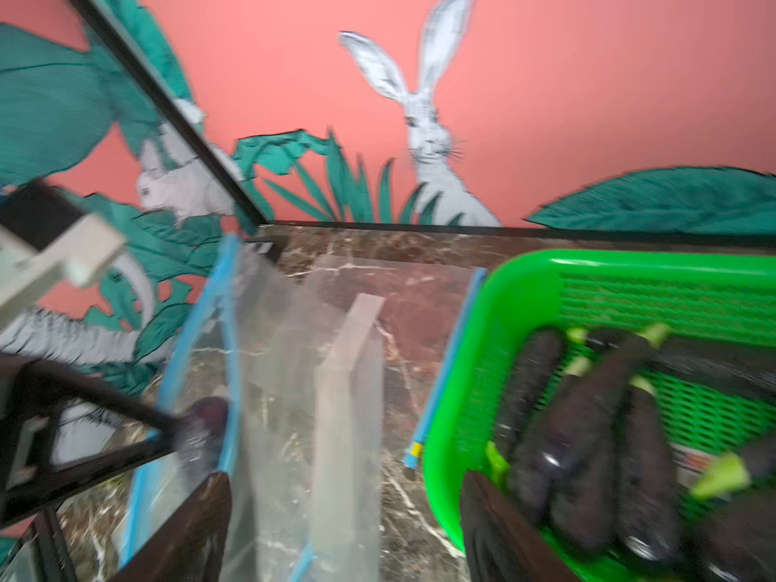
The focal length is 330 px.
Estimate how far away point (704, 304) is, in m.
0.27
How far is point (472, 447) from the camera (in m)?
0.31
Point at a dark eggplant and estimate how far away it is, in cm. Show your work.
Pixel: (541, 354)
Edges: (493, 441), (556, 328)
Size in pixels = √((556 - 493)² + (441 - 328)²) = 129 px
Actual size ≈ 12.5 cm
Depth = focal length × actual size / size in pixels = 330 × 12.5 / 129 = 32.0 cm
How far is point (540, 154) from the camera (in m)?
0.40
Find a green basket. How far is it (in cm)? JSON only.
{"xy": [716, 296], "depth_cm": 26.1}
